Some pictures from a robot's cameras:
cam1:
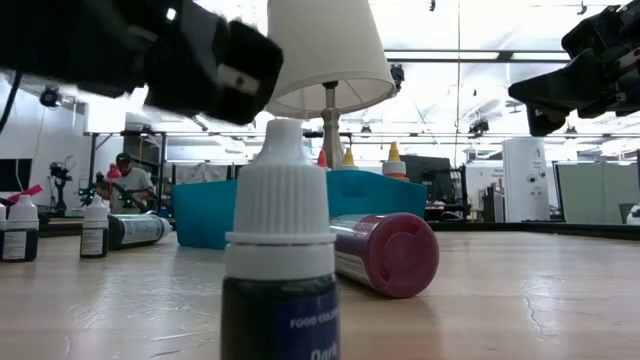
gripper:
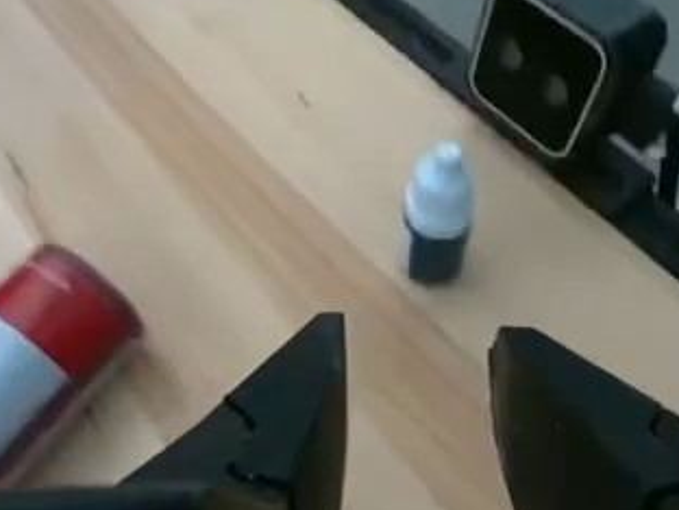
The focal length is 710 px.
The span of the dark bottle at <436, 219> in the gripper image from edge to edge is 2 centimetres.
